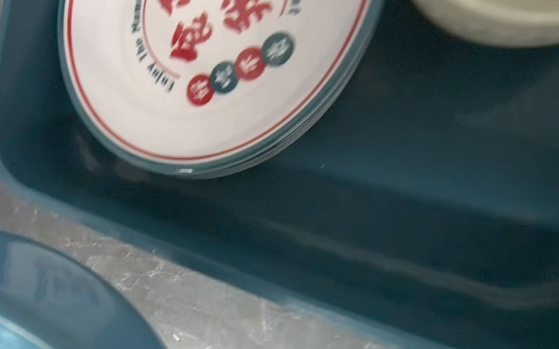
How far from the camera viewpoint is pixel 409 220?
221mm

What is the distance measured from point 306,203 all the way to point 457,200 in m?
0.077

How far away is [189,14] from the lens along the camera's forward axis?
22.3cm

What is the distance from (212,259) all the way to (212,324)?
90mm

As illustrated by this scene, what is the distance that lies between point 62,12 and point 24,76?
0.049 m

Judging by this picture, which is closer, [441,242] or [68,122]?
[441,242]

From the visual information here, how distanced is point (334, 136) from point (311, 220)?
0.050 metres

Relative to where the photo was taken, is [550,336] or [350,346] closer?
[550,336]

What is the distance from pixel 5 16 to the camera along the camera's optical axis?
0.638 ft

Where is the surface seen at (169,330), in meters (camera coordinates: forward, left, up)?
(0.233, 0.078, -0.105)

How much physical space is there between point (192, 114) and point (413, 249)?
146mm

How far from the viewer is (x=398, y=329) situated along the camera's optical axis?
150 mm

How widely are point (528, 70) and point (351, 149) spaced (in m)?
0.088

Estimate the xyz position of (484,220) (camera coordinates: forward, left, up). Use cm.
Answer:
(21.6, -10.2, -2.4)

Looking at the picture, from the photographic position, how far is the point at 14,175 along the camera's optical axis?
18.3 cm

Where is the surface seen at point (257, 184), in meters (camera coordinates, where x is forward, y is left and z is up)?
(0.233, 0.016, -0.007)

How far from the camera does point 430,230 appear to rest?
21.9 cm

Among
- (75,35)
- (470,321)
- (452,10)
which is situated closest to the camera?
(452,10)

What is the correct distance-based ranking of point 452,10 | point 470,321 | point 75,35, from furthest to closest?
point 75,35, point 470,321, point 452,10

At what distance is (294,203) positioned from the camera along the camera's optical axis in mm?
229

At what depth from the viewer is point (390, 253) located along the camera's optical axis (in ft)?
0.721

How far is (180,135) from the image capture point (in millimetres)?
207

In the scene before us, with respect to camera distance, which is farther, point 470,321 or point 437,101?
point 437,101
